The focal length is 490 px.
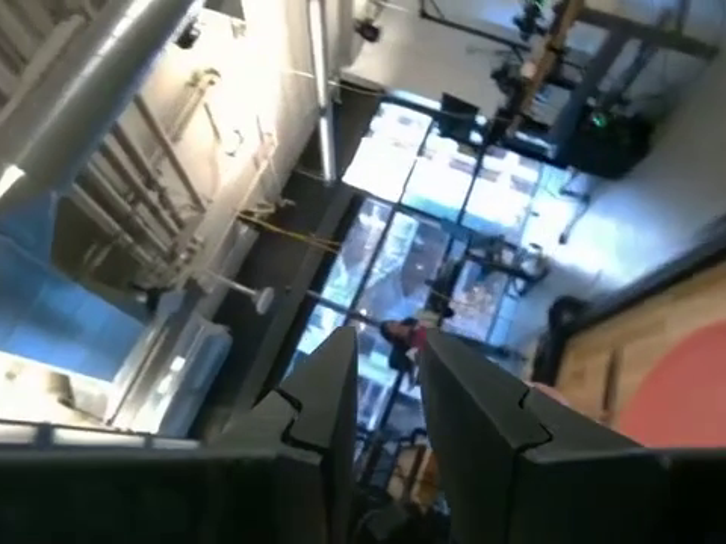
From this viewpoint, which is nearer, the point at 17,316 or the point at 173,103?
the point at 17,316

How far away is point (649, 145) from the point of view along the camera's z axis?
11.055ft

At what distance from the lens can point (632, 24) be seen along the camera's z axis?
2997 millimetres

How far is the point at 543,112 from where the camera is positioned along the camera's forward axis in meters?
4.097

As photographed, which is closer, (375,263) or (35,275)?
(35,275)

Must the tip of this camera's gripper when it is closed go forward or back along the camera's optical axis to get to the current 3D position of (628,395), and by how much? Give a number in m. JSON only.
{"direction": "forward", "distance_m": 0.430}

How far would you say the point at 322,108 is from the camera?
4580mm

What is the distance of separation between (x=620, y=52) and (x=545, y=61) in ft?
1.490

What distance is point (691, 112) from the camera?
2.921 m

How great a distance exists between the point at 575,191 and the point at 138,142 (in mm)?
3630

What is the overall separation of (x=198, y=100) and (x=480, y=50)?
2.529 meters

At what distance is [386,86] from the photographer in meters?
4.796

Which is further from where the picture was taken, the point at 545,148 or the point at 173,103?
the point at 545,148

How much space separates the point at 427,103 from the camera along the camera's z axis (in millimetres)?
4677

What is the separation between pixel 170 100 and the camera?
10.347 feet

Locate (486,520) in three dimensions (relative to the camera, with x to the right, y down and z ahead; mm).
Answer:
(18, 36, 72)

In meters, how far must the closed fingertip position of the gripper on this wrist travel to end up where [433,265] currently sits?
4.689

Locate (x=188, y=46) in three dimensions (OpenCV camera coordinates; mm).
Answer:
(-1035, -1339, 2881)

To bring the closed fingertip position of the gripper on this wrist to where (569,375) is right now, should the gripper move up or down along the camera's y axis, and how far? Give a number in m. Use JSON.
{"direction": "down", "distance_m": 0.133}

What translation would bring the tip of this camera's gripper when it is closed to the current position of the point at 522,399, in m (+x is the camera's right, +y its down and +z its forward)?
(0.015, 0.001, -0.037)

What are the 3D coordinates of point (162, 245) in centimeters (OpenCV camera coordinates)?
(-149.7, -19.8, 364.7)

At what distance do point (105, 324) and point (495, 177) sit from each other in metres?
3.696

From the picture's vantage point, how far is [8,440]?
2.402m

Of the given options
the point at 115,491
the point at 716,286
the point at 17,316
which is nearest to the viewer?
the point at 115,491

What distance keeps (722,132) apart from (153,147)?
128.95 inches

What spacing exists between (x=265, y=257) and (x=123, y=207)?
6.001 ft

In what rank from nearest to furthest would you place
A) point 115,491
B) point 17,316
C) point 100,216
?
point 115,491 → point 17,316 → point 100,216
